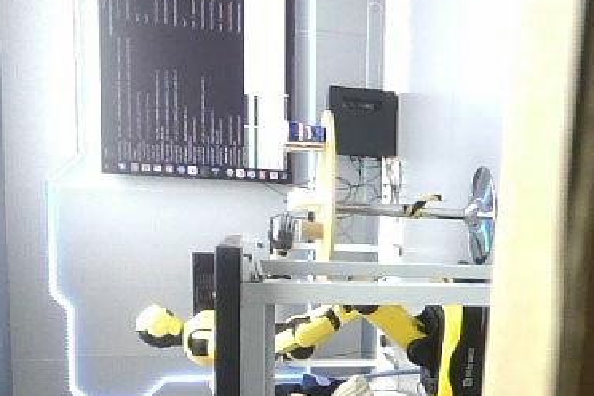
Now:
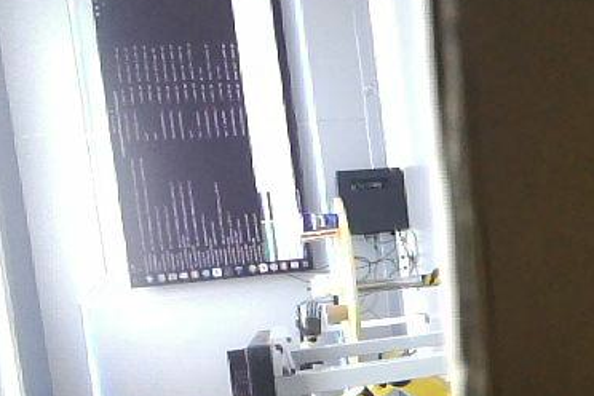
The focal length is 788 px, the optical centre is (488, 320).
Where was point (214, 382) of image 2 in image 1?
[176, 282]
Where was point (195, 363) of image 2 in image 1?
[159, 260]
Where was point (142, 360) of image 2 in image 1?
[105, 248]
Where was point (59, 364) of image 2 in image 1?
[18, 240]
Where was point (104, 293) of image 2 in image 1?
[73, 173]
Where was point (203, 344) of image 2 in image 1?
[169, 242]
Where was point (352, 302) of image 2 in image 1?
[328, 221]
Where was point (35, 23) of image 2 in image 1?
out of view
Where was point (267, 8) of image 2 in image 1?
out of view
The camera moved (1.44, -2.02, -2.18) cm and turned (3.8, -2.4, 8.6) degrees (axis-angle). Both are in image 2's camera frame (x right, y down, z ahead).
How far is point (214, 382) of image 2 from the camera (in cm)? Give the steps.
Same point in image 1: (176, 282)
Lens distortion: small
Without the rotation = (176, 282) rotated by (-3.8, 2.4, -8.6) degrees = (215, 378)
Disparity in y = 378 - 382 = -4 px, too small to triangulate
Estimated depth ~ 447.2 cm
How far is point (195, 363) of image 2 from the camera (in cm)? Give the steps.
Same point in image 1: (159, 260)
Lens distortion: small
Without the rotation = (159, 260) rotated by (-3.8, 2.4, -8.6) degrees = (196, 359)
Disparity in y = 359 - 363 = -4 px, too small to triangulate
Estimated depth ~ 443.3 cm
